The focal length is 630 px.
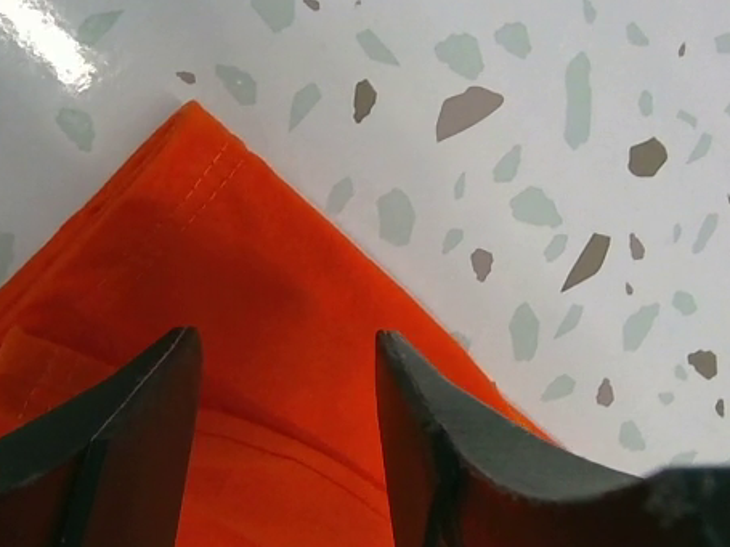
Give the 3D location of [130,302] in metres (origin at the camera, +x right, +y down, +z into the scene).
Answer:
(-0.062, 0.008, 0.161)

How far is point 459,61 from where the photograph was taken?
0.640 feet

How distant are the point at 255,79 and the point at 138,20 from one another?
1.34 inches

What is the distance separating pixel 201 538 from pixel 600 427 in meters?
0.152

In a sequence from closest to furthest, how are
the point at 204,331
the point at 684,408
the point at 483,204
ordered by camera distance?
1. the point at 204,331
2. the point at 483,204
3. the point at 684,408

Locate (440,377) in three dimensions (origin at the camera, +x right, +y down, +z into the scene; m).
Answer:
(0.013, 0.018, 0.112)

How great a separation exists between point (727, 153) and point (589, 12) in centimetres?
8.6

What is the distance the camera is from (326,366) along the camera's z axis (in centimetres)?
19.1

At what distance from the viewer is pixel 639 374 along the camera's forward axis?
25.0 cm

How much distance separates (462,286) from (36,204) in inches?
5.14

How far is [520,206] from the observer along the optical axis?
214 mm

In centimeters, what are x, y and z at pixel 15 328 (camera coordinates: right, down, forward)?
(-8.6, 1.4, 14.9)

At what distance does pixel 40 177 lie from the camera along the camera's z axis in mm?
151

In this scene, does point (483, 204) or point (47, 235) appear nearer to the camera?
point (47, 235)

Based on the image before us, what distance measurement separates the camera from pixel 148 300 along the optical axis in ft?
0.535

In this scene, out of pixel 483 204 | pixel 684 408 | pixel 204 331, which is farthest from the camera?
pixel 684 408

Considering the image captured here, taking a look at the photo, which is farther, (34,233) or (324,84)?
(324,84)

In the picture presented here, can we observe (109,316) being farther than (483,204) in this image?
No

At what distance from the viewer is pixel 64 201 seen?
6.07 inches

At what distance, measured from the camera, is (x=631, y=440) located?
0.834 ft

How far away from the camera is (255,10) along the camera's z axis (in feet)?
0.545

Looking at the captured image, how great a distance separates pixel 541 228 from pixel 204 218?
117mm

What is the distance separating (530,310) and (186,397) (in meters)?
0.133
